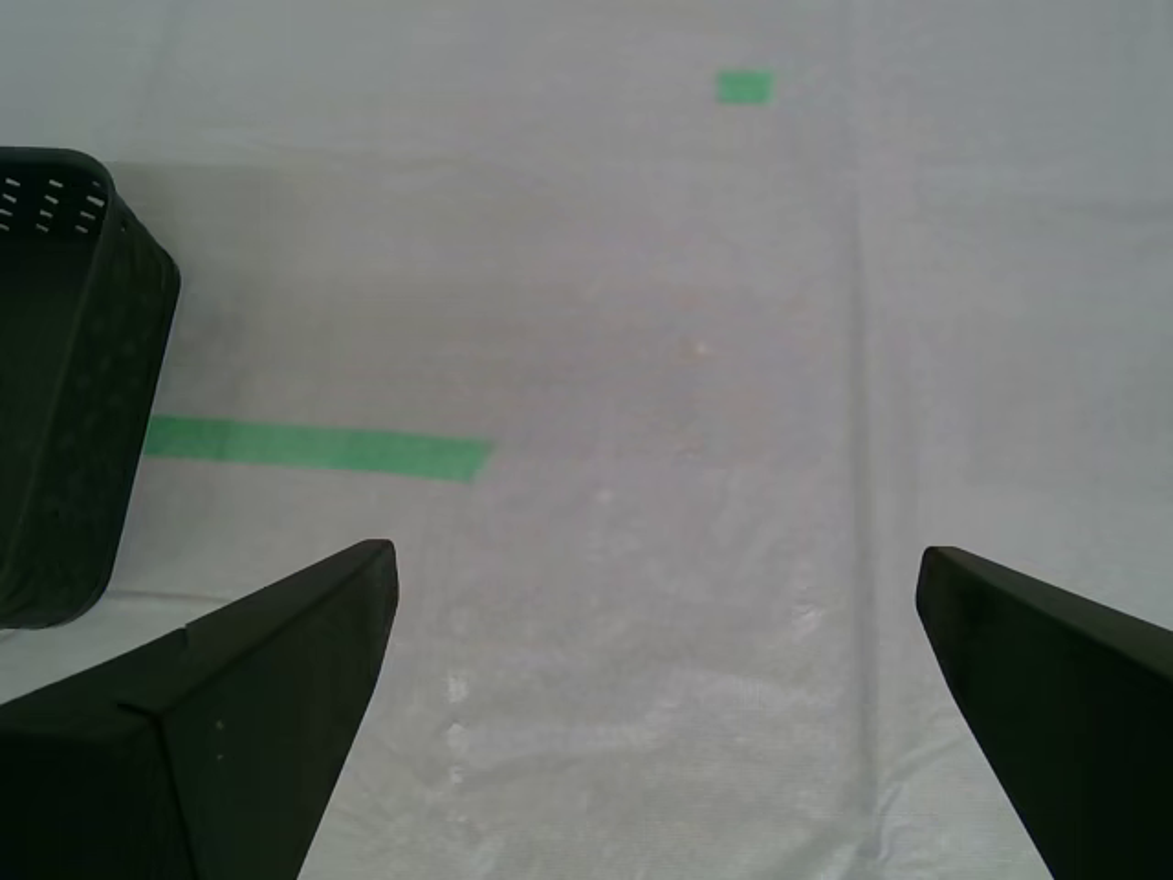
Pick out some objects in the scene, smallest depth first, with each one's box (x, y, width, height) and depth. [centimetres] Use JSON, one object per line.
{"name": "dark green plastic basket", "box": [0, 148, 180, 479], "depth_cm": 26.9}
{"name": "green tape strip", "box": [145, 416, 348, 68], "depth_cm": 31.3}

